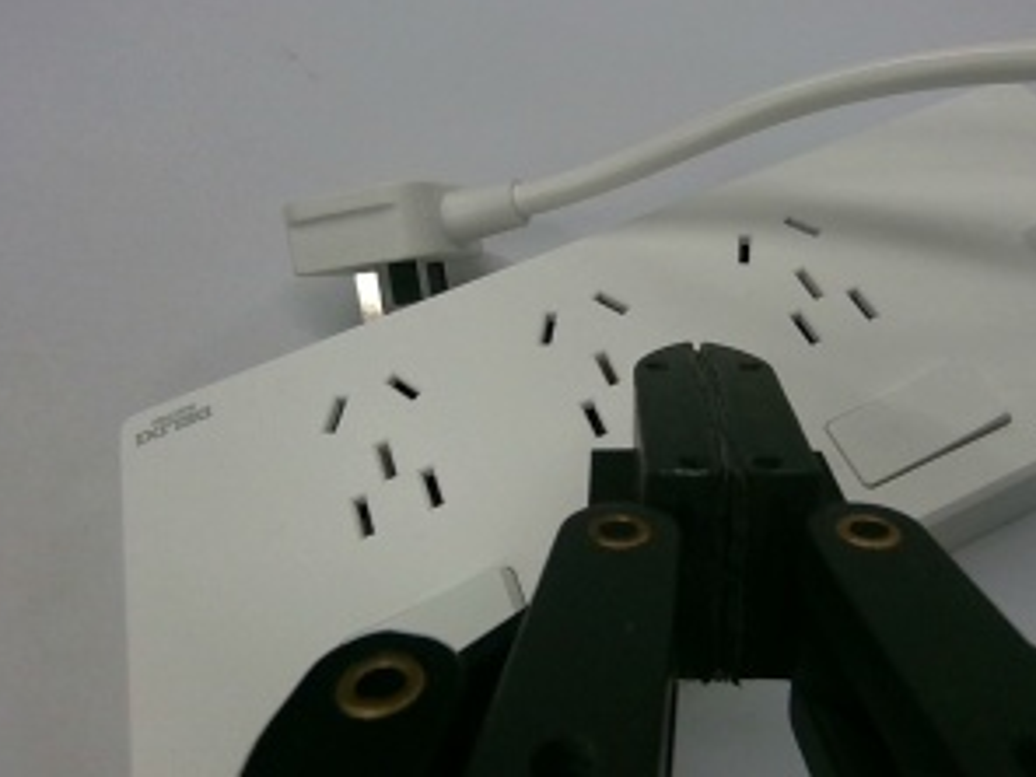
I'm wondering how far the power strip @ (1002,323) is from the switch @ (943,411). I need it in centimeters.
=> Around 2.4 cm, point to point.
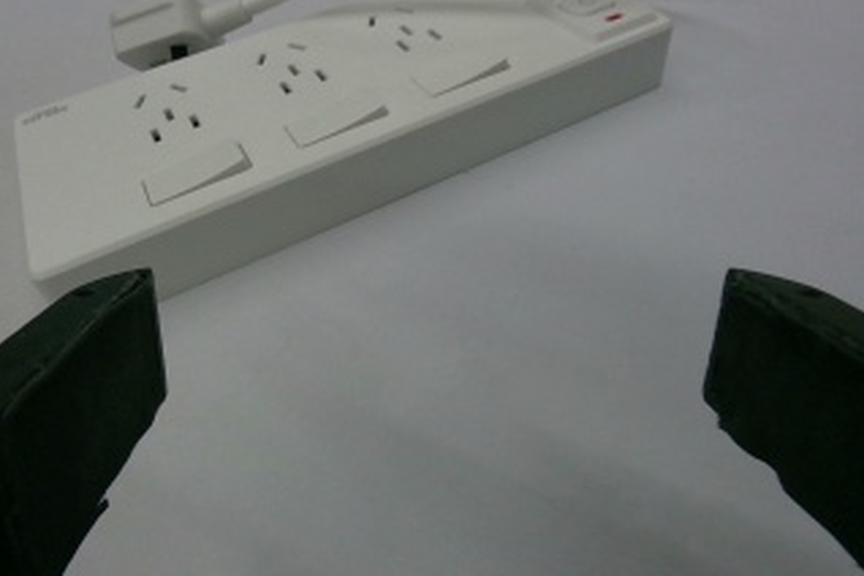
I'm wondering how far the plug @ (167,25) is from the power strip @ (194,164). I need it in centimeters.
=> Around 7.9 cm, point to point.
